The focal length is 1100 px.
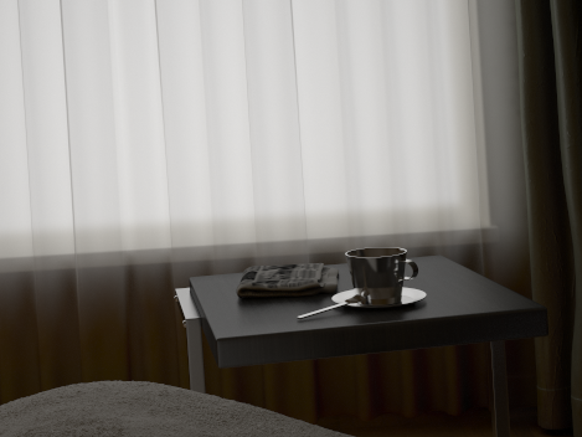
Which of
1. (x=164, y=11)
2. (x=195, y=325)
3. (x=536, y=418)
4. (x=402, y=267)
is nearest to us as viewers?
(x=402, y=267)

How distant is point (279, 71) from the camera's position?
264 centimetres

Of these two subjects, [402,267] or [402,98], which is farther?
[402,98]

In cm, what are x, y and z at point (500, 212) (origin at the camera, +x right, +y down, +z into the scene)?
(51, -2, 270)

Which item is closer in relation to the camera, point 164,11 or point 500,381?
point 500,381

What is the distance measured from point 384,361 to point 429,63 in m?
0.74

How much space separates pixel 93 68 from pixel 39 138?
22 centimetres

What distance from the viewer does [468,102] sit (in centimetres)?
269

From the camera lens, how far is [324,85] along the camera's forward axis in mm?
2678

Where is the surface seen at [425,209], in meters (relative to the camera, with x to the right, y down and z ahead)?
(0.33, -0.03, 2.72)

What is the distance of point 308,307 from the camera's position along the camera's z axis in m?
1.77

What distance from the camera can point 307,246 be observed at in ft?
8.83

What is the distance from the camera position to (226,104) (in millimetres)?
2670

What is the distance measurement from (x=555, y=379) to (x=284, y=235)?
72 centimetres

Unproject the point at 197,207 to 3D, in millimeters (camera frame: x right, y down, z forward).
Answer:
(-230, -27, 2705)

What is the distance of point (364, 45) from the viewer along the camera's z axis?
2.67 m

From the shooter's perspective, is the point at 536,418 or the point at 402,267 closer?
the point at 402,267

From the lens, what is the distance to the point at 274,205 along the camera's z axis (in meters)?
2.69

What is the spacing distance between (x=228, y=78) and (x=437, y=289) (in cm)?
102

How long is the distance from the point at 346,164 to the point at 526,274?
1.70 feet

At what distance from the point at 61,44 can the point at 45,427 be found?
1567mm

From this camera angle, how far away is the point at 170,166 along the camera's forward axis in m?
2.66

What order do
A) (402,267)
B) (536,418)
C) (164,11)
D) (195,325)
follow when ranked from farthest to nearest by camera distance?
(536,418), (164,11), (195,325), (402,267)
